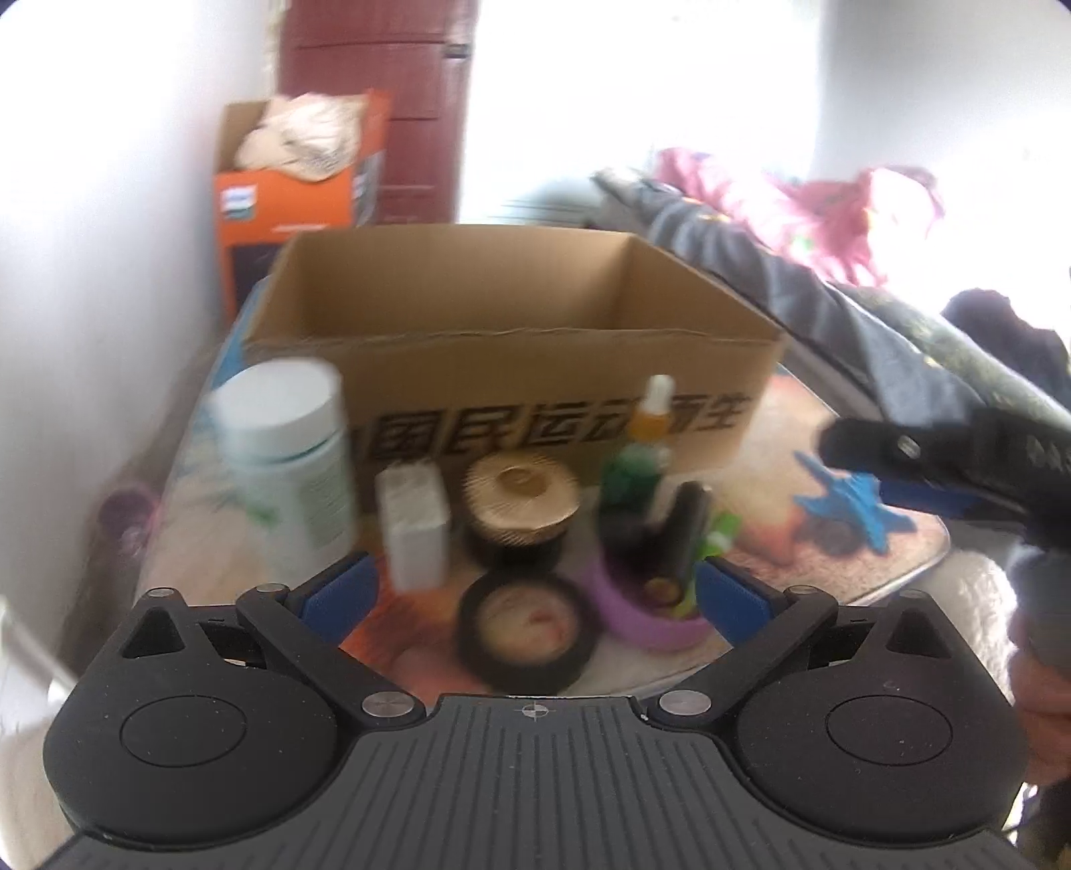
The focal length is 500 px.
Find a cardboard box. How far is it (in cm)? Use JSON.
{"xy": [466, 342], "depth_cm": 21.3}
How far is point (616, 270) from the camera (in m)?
0.44
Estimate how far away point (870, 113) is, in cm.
161.8
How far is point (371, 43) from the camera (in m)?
1.42
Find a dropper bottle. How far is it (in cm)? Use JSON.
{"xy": [634, 472], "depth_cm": 25.1}
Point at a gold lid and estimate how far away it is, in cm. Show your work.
Pixel: (522, 496)
Opposite edges: (464, 498), (579, 498)
Apparent size = 579 − 464 = 115 px
Physical size ≈ 5.3 cm
Depth = focal length × physical size ÷ apparent size = 500 × 5.3 ÷ 115 = 23.0 cm
